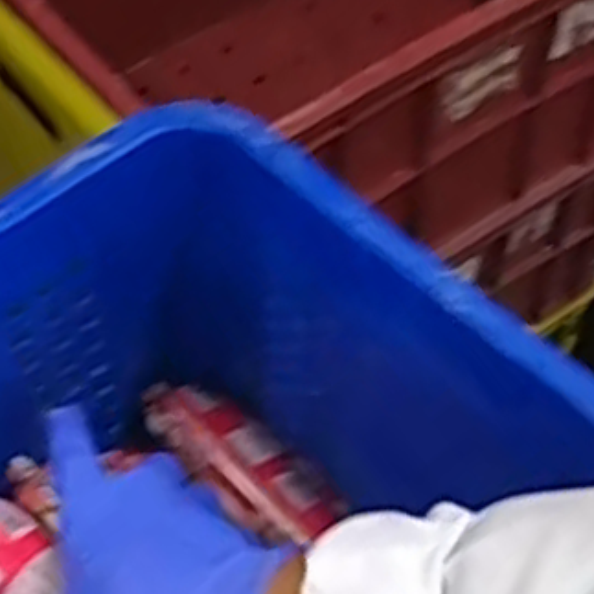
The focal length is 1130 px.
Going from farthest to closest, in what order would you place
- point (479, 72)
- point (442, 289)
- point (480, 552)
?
point (479, 72) > point (442, 289) > point (480, 552)

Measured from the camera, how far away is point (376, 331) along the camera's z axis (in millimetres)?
499

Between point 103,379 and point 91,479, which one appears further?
point 103,379

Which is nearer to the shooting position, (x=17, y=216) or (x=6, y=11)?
(x=17, y=216)

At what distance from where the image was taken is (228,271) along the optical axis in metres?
0.56

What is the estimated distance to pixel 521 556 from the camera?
1.084 feet

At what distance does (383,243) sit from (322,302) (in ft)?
0.22

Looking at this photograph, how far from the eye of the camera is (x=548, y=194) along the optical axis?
956 millimetres

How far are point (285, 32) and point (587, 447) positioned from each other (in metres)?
0.71

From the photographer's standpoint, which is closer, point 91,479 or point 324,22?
point 91,479

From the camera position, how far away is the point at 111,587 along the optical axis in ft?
1.36

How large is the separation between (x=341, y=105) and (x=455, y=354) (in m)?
0.26

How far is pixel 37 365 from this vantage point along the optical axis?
531 mm

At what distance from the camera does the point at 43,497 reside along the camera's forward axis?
1.627 feet

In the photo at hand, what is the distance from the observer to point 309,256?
497 mm

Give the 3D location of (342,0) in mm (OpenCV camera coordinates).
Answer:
(44, -283, 1069)

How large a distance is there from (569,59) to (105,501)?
0.54 meters

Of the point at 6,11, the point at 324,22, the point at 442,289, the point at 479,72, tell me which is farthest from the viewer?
the point at 324,22

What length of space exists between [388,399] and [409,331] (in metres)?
0.06

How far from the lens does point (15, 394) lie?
533 millimetres

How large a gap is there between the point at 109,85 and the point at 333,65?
1.457ft

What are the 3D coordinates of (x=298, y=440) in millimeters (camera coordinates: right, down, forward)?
(1, 77, 619)

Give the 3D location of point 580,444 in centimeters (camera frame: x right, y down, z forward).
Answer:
(10.5, 5.4, 42.4)
